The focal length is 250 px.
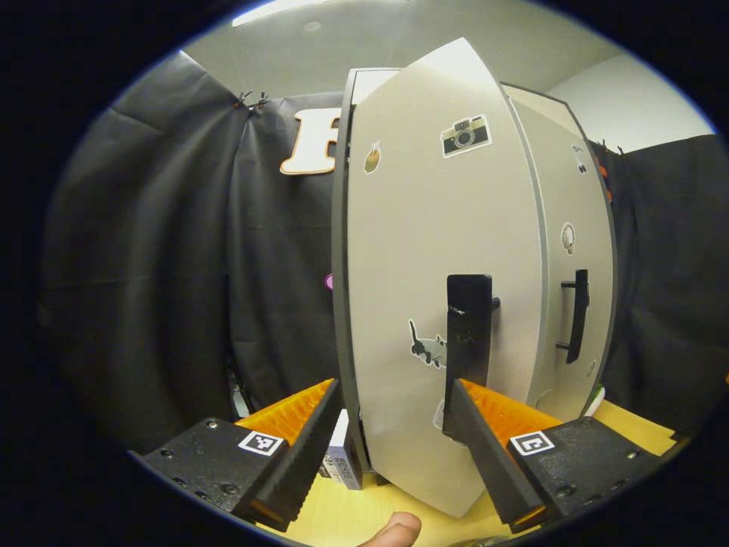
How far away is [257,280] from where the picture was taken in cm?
69.1

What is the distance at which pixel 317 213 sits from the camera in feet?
2.257

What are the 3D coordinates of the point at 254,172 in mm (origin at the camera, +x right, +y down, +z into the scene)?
(-372, -373, 679)

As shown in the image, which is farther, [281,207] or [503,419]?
[281,207]

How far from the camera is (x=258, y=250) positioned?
689 millimetres

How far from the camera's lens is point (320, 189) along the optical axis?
0.682m

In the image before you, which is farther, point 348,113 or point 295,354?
point 295,354

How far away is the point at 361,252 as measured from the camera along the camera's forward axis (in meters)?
0.295

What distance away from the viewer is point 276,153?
0.674 m

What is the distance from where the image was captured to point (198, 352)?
0.499 metres

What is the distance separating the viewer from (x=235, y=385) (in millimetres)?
653

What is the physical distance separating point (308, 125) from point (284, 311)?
0.678 metres

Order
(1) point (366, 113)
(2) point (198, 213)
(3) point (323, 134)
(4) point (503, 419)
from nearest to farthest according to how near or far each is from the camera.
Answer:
(4) point (503, 419), (1) point (366, 113), (2) point (198, 213), (3) point (323, 134)

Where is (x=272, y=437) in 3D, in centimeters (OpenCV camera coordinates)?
(-3.8, 6.9, 6.7)

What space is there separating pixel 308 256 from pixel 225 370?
476mm

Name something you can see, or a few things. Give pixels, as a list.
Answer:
- box [343, 463]

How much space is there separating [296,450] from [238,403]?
0.856 m

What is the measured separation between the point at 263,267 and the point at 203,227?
233 millimetres
